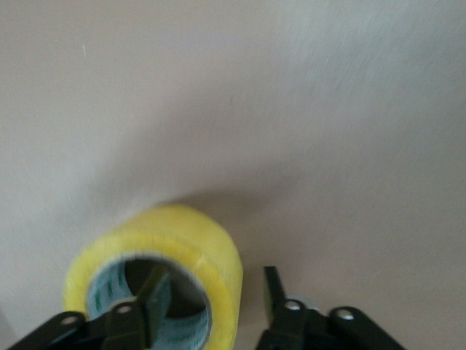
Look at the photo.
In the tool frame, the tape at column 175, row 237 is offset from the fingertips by 0.02 m left, 0.03 m up and 0.02 m back.
